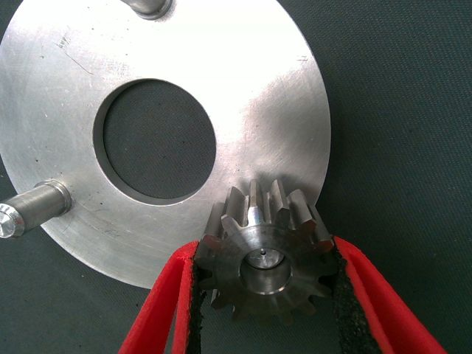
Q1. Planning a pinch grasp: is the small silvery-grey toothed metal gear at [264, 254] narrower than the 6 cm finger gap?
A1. Yes.

